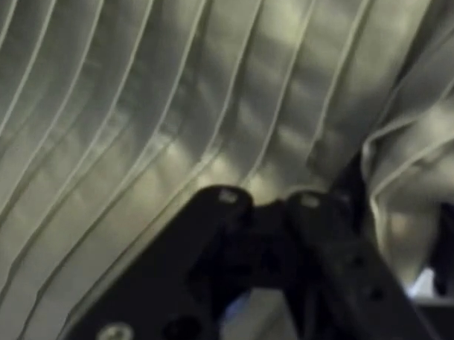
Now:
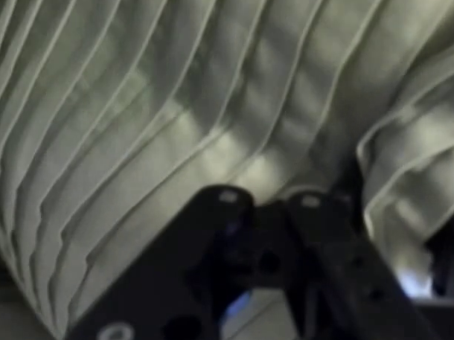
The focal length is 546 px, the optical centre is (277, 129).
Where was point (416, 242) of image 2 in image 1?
moved
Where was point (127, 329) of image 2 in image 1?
on the gripper
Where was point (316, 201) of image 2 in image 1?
on the gripper
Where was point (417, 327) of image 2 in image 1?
on the gripper
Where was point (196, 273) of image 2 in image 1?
on the gripper
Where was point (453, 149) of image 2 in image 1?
moved
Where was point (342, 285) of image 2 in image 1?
on the gripper
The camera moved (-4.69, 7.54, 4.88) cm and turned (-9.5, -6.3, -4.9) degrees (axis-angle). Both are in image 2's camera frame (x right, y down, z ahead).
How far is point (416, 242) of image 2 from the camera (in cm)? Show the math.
Match in image 1: it moved, so can't triangulate
Depth by eye ~ 13.1 cm
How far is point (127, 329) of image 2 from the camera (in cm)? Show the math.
Match in image 1: it moves with the camera, so can't triangulate
Depth by eye ~ 8.7 cm
